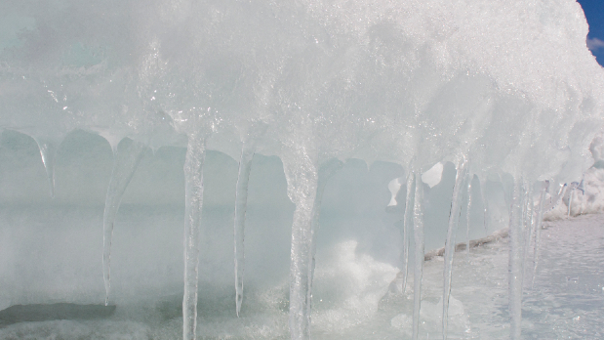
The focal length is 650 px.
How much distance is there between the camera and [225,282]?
2028 mm

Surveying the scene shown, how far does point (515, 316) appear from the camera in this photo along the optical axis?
1858 mm

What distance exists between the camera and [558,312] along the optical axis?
7.85ft

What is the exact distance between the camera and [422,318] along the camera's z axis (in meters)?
2.23

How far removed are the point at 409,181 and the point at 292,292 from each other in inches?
17.3

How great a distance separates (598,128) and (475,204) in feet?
4.44

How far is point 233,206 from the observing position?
7.07ft

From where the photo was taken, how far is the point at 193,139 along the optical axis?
1247mm

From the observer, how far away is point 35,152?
5.61ft

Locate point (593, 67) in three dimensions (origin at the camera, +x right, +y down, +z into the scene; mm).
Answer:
(908, -313, 2075)

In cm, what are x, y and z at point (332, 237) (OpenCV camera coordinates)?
(10, 23, 222)

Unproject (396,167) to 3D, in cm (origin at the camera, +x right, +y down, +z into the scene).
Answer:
(34, 0, 238)

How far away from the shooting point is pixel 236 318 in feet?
6.58

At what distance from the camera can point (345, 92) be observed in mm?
1331
